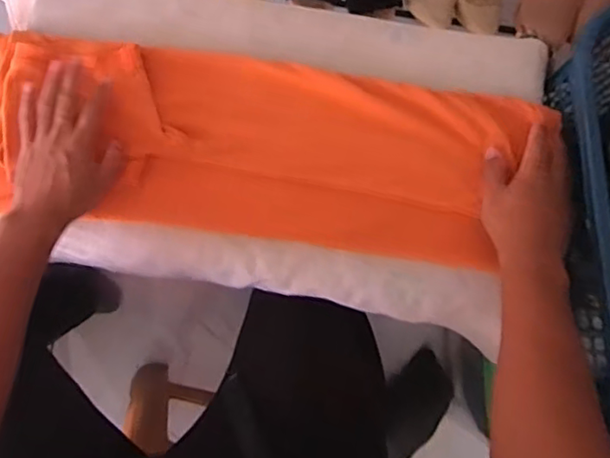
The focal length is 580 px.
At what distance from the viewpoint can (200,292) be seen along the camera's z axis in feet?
3.901

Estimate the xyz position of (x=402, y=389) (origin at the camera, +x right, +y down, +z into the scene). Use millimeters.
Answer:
(175, 297, 1209)

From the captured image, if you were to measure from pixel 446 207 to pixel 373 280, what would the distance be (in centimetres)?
10.9

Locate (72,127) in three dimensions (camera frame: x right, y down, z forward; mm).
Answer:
(-234, -101, 541)

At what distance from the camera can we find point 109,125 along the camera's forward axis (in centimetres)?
59.0

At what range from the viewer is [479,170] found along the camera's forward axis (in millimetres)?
657

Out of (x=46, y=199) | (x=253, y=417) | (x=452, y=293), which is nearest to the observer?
(x=46, y=199)

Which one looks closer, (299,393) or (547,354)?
(547,354)

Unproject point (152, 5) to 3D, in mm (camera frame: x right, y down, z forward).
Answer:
(-181, -265, 636)

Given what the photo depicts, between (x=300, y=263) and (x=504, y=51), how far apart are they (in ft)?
1.120

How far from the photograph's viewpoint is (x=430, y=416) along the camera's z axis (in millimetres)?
1185

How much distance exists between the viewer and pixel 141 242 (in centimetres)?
61.7

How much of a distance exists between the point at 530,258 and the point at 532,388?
119mm

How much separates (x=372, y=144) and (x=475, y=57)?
17.2 centimetres

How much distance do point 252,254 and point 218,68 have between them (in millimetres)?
211

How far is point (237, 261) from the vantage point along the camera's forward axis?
626 mm

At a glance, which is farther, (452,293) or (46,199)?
(452,293)

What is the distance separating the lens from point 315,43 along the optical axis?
2.219ft

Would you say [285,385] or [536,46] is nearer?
[285,385]

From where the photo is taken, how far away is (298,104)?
0.641 meters

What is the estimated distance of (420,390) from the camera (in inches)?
47.28

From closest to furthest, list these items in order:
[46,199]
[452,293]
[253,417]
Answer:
[46,199]
[253,417]
[452,293]

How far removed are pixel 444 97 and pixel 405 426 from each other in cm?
72.6
